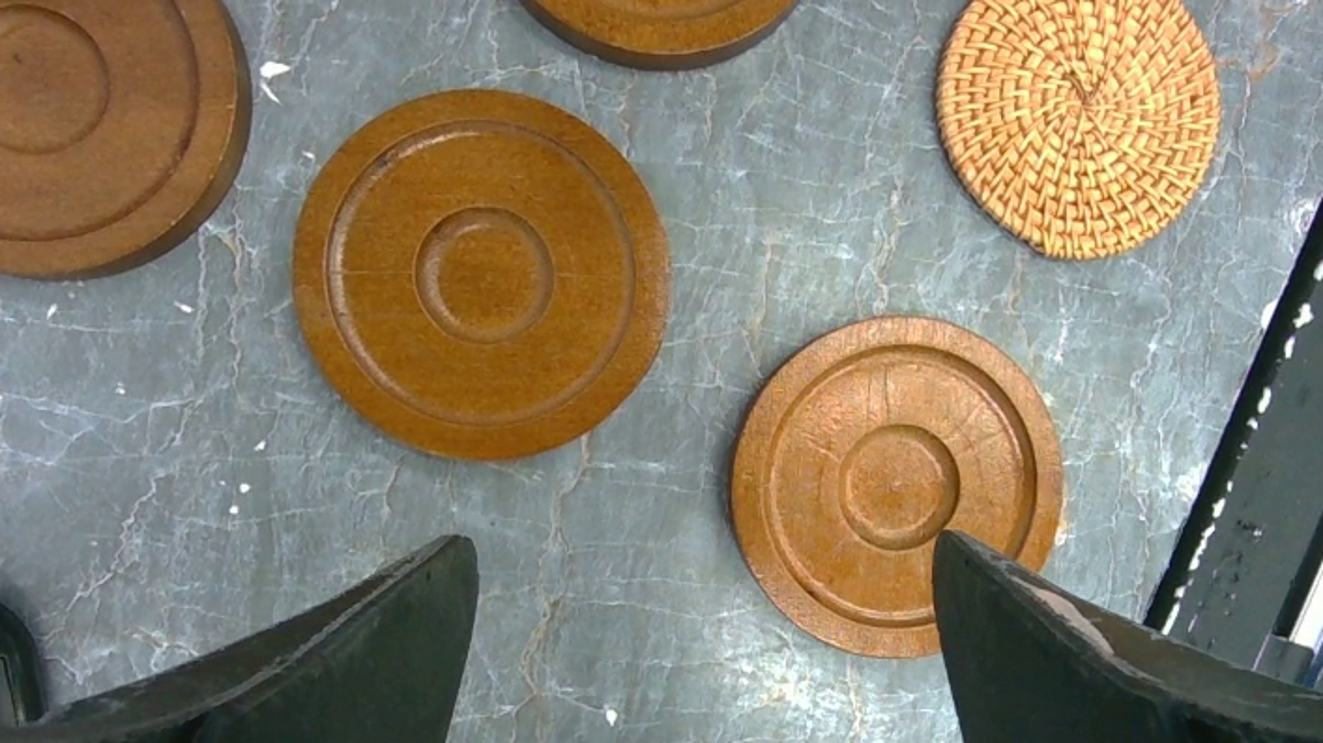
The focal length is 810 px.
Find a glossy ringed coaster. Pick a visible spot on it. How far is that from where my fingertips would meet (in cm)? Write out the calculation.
Where the fingertips would meet: at (700, 553), depth: about 14.9 cm
Glossy ringed coaster: at (899, 450), depth: about 26.3 cm
Forward = object depth - fingertip depth = 26.3 - 14.9 = 11.4 cm
Right of the fingertips: about 6.3 cm
Down from the fingertips: about -1.9 cm
Distance = sqrt(forward^2 + right^2 + down^2) = sqrt(11.4^2 + 6.3^2 + (-1.9)^2) = 13.2 cm
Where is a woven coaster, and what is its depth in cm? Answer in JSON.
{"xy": [1075, 94], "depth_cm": 26.4}
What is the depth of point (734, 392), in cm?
26.0
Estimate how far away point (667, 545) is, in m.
0.26
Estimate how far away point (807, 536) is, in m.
0.26
